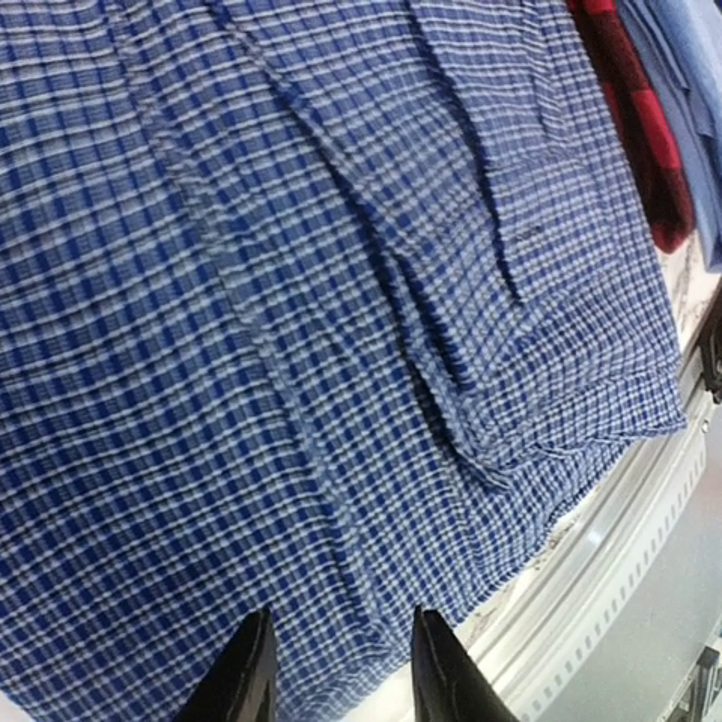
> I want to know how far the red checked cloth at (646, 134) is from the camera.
188 millimeters
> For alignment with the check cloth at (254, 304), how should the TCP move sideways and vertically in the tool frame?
Left: 23 millimeters, then up: 48 millimeters
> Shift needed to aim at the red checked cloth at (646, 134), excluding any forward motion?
Right: 141 millimeters, then up: 108 millimeters
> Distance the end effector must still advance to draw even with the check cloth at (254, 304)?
64 millimeters
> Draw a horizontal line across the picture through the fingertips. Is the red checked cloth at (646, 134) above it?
Yes
